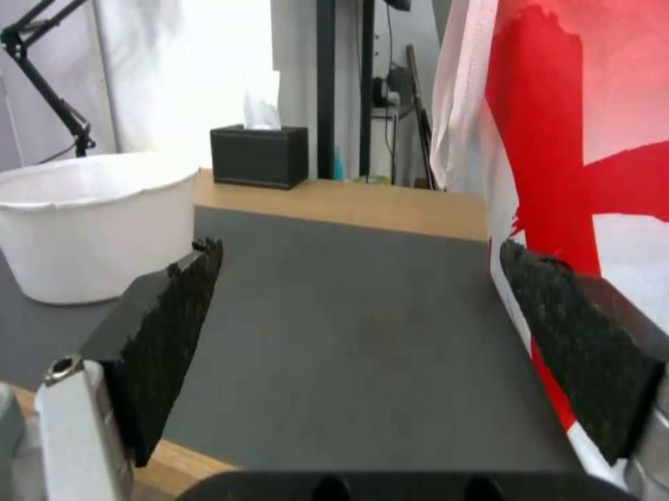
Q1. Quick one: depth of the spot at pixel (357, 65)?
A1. I'd estimate 1437 millimetres.

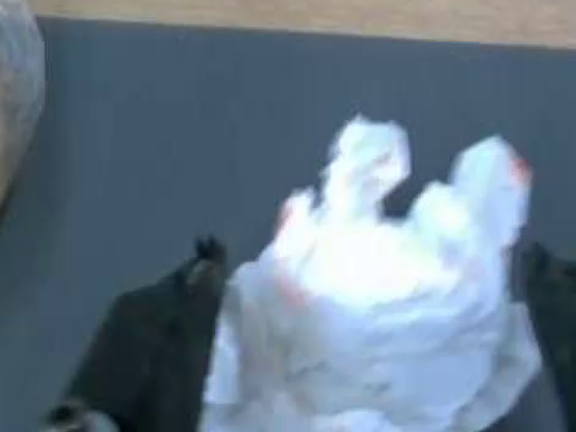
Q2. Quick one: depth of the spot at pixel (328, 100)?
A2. I'd estimate 157 millimetres.

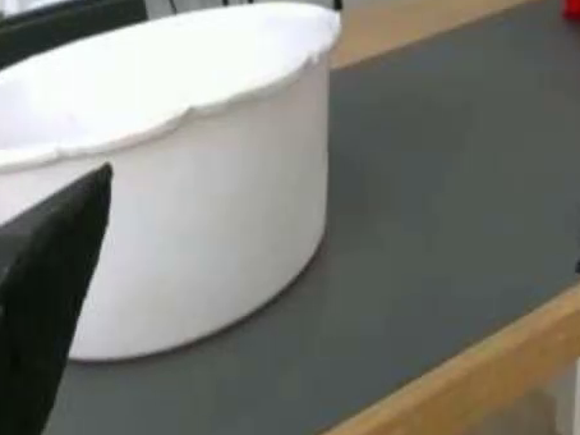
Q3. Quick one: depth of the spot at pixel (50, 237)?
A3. I'd estimate 100 millimetres.

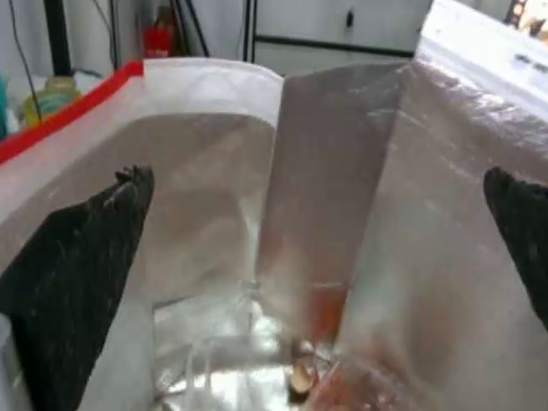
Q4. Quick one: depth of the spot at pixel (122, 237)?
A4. I'd estimate 107 millimetres.

